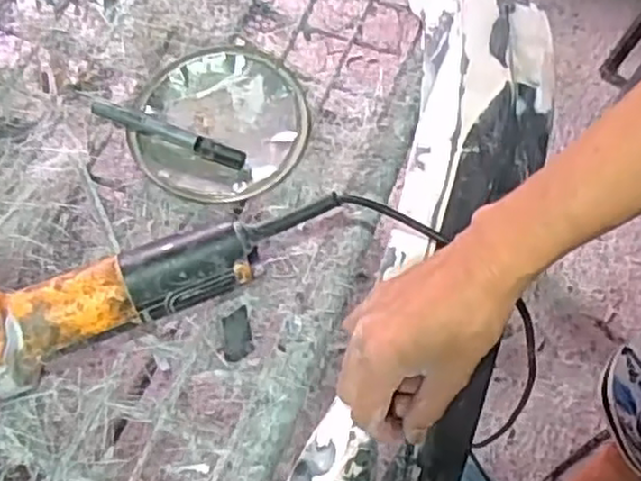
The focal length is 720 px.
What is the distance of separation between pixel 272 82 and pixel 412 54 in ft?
0.432

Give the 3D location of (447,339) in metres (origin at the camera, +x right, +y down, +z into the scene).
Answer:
(0.071, 0.055, 0.402)

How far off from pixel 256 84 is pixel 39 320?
27.7cm

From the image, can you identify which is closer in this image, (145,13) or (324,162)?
(324,162)

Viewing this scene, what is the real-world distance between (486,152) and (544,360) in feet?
2.943

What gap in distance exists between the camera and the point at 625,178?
0.368 metres

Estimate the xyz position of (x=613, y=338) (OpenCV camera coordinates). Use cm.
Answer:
(56.0, 18.7, 137.3)

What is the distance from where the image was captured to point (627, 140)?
363 millimetres

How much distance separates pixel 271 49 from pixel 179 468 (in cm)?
38.0

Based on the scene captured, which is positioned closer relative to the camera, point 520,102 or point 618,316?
point 520,102

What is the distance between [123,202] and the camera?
60.4 centimetres

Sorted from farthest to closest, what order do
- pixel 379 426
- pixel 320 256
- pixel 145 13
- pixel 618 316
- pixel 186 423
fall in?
1. pixel 618 316
2. pixel 145 13
3. pixel 320 256
4. pixel 186 423
5. pixel 379 426

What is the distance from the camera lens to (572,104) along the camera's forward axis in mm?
1632

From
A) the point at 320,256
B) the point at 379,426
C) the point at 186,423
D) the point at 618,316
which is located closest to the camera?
the point at 379,426

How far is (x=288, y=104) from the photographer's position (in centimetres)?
62.6

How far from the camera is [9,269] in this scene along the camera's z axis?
576 mm

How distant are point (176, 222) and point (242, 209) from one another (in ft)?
0.189

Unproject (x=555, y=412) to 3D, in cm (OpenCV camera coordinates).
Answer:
(42.6, 31.1, 130.1)

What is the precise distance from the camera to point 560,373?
52.55 inches

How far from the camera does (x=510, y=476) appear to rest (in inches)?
48.78

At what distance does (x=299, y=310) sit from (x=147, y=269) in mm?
120

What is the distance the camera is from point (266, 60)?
25.45 inches

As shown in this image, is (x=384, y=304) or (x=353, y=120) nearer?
(x=384, y=304)
